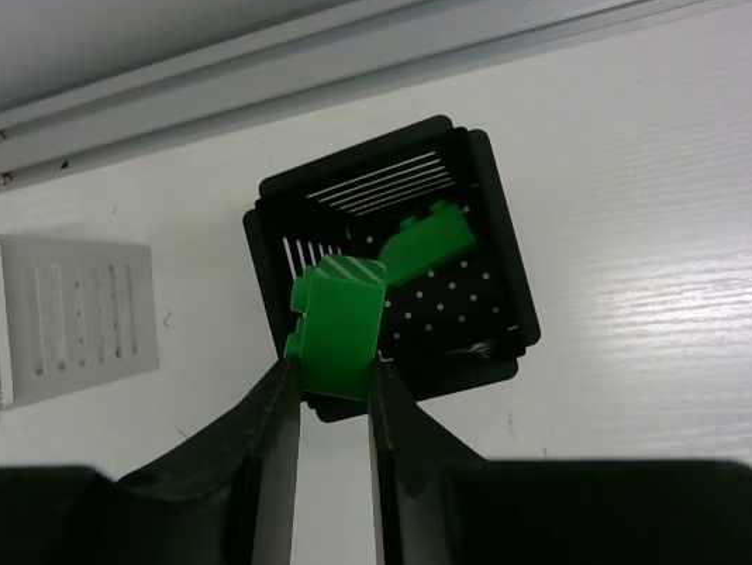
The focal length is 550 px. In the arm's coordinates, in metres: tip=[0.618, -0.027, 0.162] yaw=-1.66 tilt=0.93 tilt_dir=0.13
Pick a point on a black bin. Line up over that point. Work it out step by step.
Black bin: pixel (459, 323)
Where the gripper would land: (335, 370)
Gap right in the image ≈ 0.019 m
Gap up in the image ≈ 0.012 m
Image right, in the arm's axes = (cos(yaw), sin(yaw)) = (cos(-1.66), sin(-1.66)) = (-0.089, -0.996)
Image up, in the arm's axes = (-sin(yaw), cos(yaw)) = (0.996, -0.089)
Move = gap right × image right + gap up × image up = 0.019 × (-0.089, -0.996) + 0.012 × (0.996, -0.089) = (0.010, -0.020) m
Goal = tip + move = (0.618, -0.027) + (0.010, -0.020) = (0.628, -0.047) m
Length of the move = √(0.010² + (-0.020)²) = 0.022 m
Lined up before the move (within 0.02 m)? 0.022 ≥ 0.02, so no
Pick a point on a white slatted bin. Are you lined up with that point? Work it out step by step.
White slatted bin: pixel (19, 321)
Where the gripper would land: (335, 370)
Gap right in the image ≈ -0.156 m
Gap up in the image ≈ 0.014 m
Image right, in the arm's axes = (cos(yaw), sin(yaw)) = (cos(-1.66), sin(-1.66)) = (-0.089, -0.996)
Image up, in the arm's axes = (-sin(yaw), cos(yaw)) = (0.996, -0.089)
Move = gap right × image right + gap up × image up = -0.156 × (-0.089, -0.996) + 0.014 × (0.996, -0.089) = (0.028, 0.154) m
Goal = tip + move = (0.618, -0.027) + (0.028, 0.154) = (0.646, 0.127) m
Length of the move = √(0.028² + 0.154²) = 0.157 m
Lined up (within 0.02 m)? 0.157 ≥ 0.02, so no
